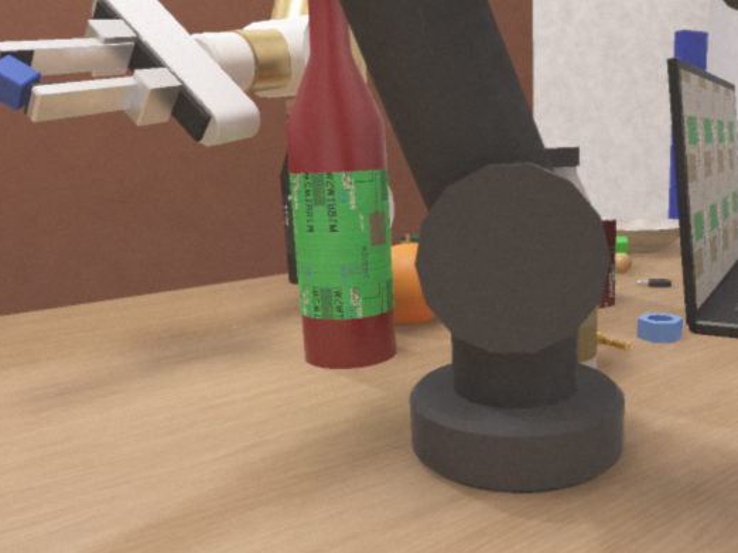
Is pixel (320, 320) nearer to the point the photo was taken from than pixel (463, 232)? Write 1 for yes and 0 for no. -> 0
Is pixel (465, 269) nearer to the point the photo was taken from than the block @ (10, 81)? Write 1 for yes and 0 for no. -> 1
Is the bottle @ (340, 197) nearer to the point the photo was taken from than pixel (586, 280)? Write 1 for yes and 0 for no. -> 0
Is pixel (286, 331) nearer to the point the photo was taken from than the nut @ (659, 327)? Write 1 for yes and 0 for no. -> 0
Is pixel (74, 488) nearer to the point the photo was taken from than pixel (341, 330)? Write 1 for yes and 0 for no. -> 1
